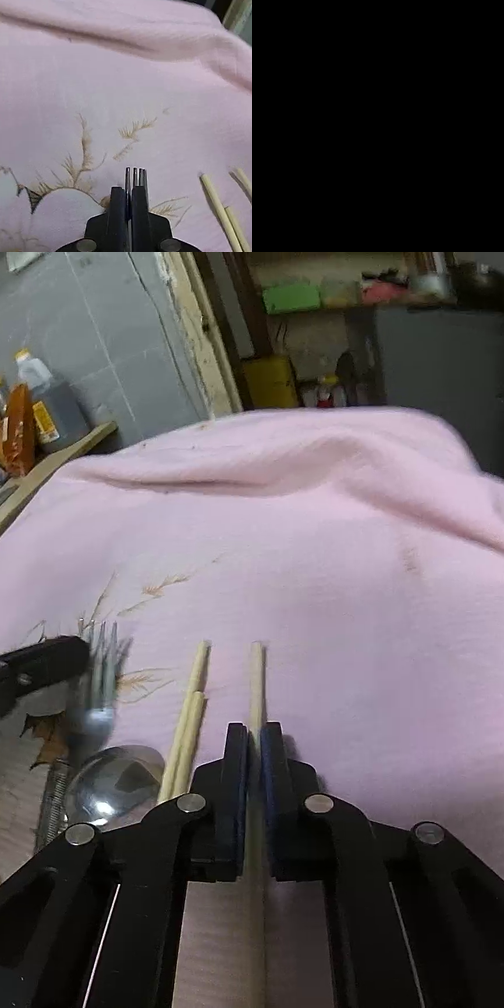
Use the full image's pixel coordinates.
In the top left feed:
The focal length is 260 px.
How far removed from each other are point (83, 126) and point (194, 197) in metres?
0.08

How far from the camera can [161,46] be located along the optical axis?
23.2 centimetres

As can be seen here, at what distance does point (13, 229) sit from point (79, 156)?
58 millimetres

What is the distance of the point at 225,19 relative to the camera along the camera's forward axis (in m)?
0.84

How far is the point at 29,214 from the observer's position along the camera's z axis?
12.2cm

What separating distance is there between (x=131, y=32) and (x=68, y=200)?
6.13 inches

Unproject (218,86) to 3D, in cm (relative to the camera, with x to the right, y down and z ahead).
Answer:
(8.9, -3.8, 23.6)

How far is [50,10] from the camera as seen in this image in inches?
8.49

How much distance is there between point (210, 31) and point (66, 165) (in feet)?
0.59

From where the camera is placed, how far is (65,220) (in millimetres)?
125

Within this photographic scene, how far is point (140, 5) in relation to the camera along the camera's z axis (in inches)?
10.52

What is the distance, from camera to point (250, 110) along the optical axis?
0.22 m

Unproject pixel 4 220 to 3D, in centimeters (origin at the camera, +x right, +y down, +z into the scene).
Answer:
(-6.2, 4.8, 11.5)

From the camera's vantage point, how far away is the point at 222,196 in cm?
15.9

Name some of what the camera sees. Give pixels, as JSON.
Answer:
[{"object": "steel fork", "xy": [136, 177]}]

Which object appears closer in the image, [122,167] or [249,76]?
[122,167]

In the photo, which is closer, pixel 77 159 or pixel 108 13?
pixel 77 159

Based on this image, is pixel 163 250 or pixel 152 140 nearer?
pixel 163 250
